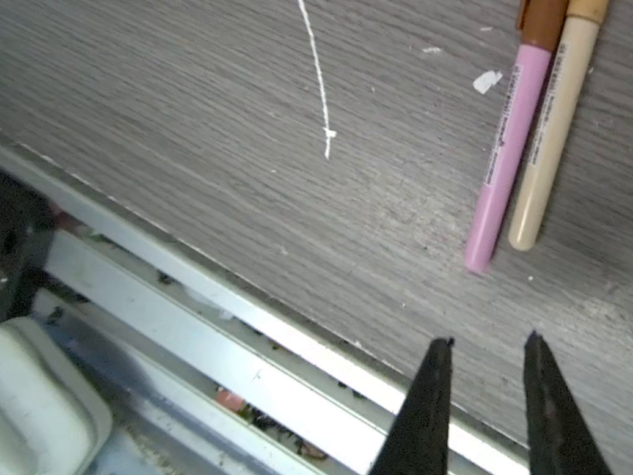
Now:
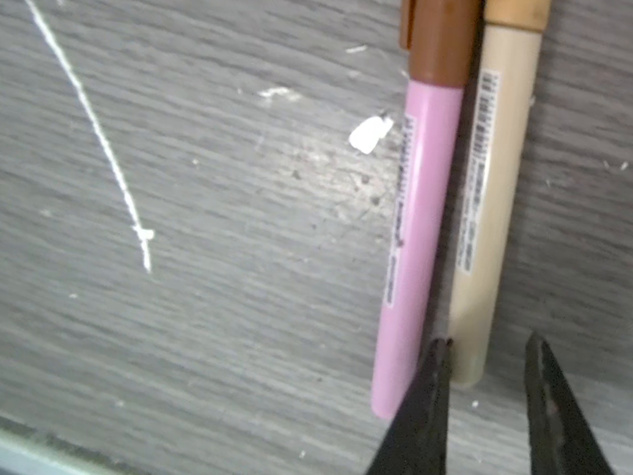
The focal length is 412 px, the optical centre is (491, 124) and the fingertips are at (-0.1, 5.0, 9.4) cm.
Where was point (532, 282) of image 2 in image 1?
[578, 191]
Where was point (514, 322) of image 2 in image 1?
[562, 218]
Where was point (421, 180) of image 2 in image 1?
[519, 102]
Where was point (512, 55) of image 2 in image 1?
[580, 34]
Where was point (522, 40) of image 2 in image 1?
[586, 26]
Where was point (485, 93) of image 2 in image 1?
[560, 55]
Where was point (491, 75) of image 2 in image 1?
[565, 44]
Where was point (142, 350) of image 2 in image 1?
[309, 214]
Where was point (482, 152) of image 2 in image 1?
[554, 89]
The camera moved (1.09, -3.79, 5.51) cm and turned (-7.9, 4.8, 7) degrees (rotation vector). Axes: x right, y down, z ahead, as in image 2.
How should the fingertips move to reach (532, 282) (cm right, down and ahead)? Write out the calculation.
In image 1: (578, 191)
Lens distortion: small
With the camera's turn undone = (578, 191) rotated by (7.9, -4.8, -7) degrees = (546, 124)
Disparity in y = 124 - 282 = -158 px
Pixels from centre = 124 - 124 = 0 px
Depth = (focal length × move down - pixels from centre × move ahead) / disparity = (412 × (-3.79) - 0 × 5.51) / (-158) = (-1561.48 - 0) / (-158) = -1561.48 / (-158) = 9.9 cm
Right of the camera ≈ 1.0 cm
Down from the camera ≈ 3.6 cm
From the fingertips = (right, down, depth) - fingertips = (1.0, 3.6, 9.9) - (-0.1, 5.0, 9.4) = (1.1, -1.4, 0.5) cm
Would closing now pinch that exact spot? maybe
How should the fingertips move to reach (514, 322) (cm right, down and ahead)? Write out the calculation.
In image 1: (562, 218)
Lens distortion: small
With the camera's turn undone = (562, 218) rotated by (7.9, -4.8, -7) degrees = (533, 152)
Disparity in y = 152 - 322 = -170 px
Pixels from centre = 152 - 124 = 28 px
Depth = (focal length × move down - pixels from centre × move ahead) / disparity = (412 × (-3.79) - 28 × 5.51) / (-170) = (-1561.48 - 154.28) / (-170) = -1715.76 / (-170) = 10.1 cm
Right of the camera ≈ 0.6 cm
Down from the camera ≈ 4.6 cm
From the fingertips = (right, down, depth) - fingertips = (0.6, 4.6, 10.1) - (-0.1, 5.0, 9.4) = (0.7, -0.4, 0.7) cm
Would closing now pinch that exact spot? maybe
